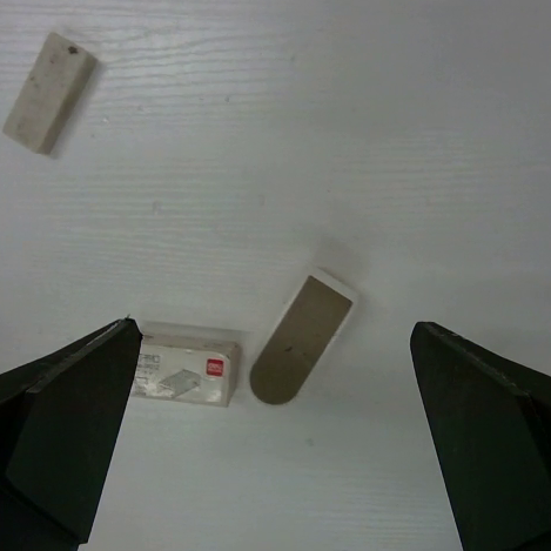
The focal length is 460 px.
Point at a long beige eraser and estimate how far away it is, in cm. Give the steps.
Position in the image: (62, 68)
Edge pixels: (24, 145), (74, 45)
Span in the image = sqrt((74 - 24)^2 + (145 - 45)^2) = 112 px
Real span: about 5.2 cm
Distance = focal length * real span / span in the image = 460 * 5.2 / 112 = 21.4 cm
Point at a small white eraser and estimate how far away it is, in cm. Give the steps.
Position in the image: (186, 369)
Edge pixels: (182, 401), (190, 337)
Span in the image = sqrt((190 - 182)^2 + (401 - 337)^2) = 64 px
Real span: about 3.2 cm
Distance = focal length * real span / span in the image = 460 * 3.2 / 64 = 23.0 cm
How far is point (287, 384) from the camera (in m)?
0.203
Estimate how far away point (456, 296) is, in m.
0.230
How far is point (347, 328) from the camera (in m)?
0.236
